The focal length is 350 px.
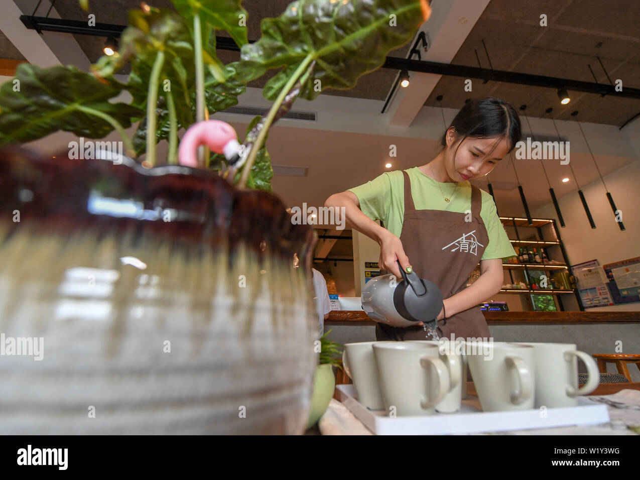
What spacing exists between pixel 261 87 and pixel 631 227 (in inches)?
201

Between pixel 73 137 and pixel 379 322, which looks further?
pixel 379 322

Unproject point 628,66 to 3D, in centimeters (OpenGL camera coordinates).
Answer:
(320, 180, -369)

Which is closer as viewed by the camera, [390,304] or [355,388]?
[355,388]

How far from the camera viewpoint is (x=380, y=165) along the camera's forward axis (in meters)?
4.60

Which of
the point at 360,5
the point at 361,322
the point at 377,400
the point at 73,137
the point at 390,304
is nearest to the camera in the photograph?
the point at 360,5

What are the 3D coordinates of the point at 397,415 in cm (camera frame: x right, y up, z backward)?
(11, -25, -50)

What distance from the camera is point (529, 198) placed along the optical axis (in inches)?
230

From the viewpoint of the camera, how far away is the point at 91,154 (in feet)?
0.72

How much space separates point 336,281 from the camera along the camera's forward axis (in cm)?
1017

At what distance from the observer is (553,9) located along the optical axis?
2.99 metres

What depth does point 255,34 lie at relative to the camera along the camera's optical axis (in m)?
3.22

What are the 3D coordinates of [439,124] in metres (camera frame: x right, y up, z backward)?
(1.40, 1.36, -4.16)

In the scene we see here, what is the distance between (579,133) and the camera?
4541 millimetres

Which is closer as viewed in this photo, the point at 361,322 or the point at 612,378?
the point at 612,378

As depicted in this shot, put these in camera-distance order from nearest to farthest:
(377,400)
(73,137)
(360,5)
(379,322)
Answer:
(360,5)
(73,137)
(377,400)
(379,322)

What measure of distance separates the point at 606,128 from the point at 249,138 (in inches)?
235

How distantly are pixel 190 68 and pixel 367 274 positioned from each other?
5.67 metres

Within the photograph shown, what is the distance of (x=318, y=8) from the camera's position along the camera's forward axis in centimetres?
32

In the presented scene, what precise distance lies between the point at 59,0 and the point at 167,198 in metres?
3.76

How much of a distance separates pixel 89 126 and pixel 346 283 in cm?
996

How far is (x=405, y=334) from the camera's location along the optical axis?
124cm
